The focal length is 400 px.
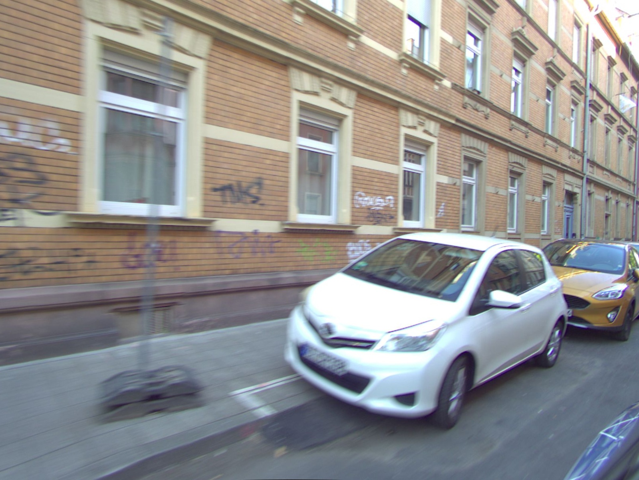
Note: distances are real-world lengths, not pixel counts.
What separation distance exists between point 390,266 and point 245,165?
2.58m

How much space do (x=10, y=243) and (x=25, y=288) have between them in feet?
1.55

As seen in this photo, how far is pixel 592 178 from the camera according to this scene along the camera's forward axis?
19.2m

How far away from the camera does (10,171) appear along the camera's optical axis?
154 inches

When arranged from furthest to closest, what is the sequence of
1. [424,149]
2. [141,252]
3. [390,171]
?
1. [424,149]
2. [390,171]
3. [141,252]

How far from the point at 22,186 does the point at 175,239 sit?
1.79 metres

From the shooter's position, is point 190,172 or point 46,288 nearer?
point 46,288

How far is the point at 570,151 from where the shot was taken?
661 inches

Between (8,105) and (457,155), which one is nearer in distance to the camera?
(8,105)

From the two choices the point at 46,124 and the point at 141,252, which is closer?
the point at 46,124

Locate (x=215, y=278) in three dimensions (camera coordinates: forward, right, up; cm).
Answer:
(552, -148, -52)

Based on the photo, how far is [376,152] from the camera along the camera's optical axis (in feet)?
26.5

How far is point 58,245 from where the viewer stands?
4.23 meters

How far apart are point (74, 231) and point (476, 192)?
1038 cm

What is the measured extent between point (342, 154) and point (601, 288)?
4571 millimetres

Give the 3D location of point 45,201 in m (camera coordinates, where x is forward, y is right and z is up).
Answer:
(4.11, -2.97, 0.40)

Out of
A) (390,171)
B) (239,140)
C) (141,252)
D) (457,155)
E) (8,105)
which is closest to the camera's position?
(8,105)

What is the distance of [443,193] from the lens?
9.92 metres

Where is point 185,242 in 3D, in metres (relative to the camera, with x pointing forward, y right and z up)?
(5.26, -1.82, -0.03)

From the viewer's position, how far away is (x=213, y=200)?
18.2 feet

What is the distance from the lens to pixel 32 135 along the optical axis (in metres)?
4.01

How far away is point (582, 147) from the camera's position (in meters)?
17.8

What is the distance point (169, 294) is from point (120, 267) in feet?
2.31
